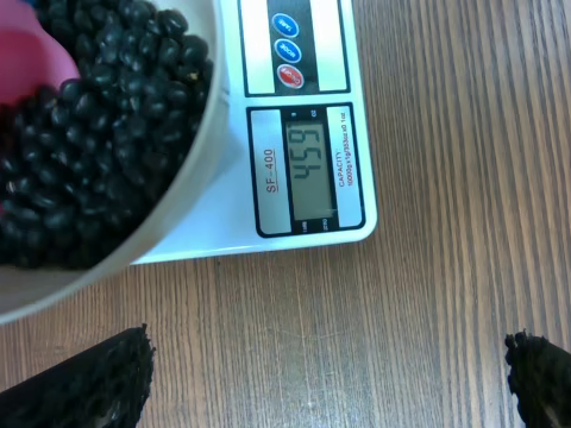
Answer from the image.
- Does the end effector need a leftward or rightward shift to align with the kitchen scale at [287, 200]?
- left
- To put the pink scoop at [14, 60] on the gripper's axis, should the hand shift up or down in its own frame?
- up
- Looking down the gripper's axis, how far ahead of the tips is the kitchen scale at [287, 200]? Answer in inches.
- 4.4 in
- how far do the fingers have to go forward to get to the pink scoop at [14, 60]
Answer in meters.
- 0.079 m
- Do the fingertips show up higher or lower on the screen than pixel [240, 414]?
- higher
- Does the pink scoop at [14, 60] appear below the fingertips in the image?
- no
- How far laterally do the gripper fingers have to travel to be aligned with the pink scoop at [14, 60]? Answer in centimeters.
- 11.9 cm left
